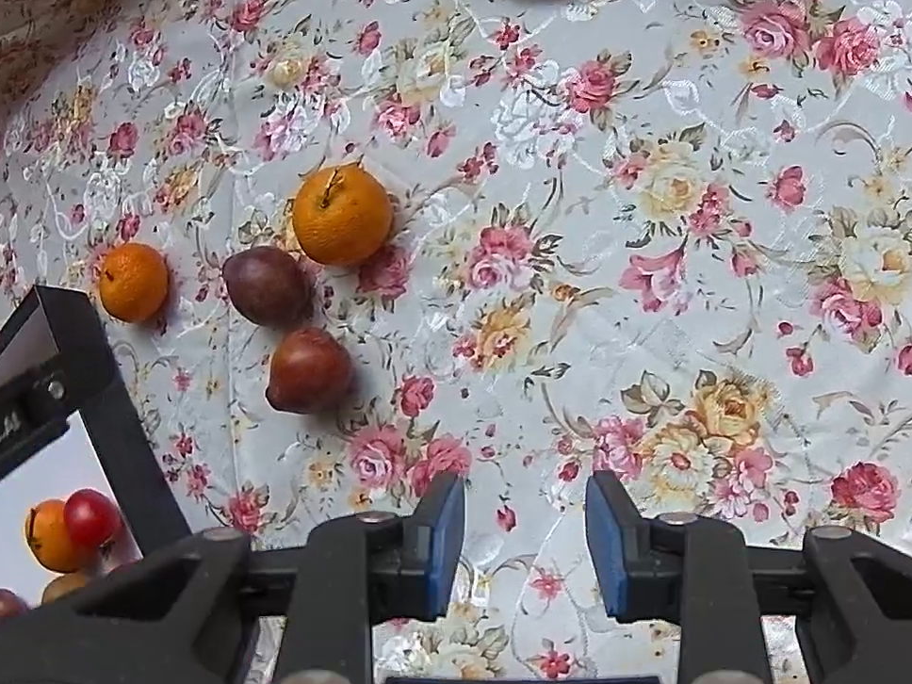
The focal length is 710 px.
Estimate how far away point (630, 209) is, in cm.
27.4
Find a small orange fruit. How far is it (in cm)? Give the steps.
Location: (342, 209)
Edge pixels: (342, 166), (342, 266)
Span in pixels = 266 - 166 = 100 px
Actual span ≈ 4.1 cm
Distance = focal length · actual span / span in pixels = 710 · 4.1 / 100 = 29.1 cm
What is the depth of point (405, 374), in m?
0.29
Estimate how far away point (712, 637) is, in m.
0.07
